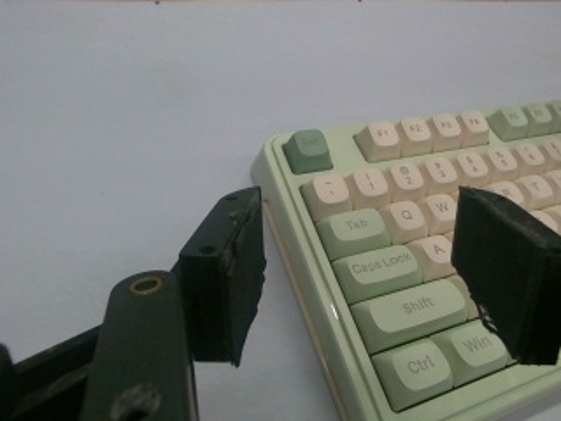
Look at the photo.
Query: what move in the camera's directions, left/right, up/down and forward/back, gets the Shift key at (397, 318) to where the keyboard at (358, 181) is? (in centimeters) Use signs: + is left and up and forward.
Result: +1.0, +4.9, +3.4
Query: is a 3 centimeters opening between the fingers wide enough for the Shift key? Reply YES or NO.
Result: YES.
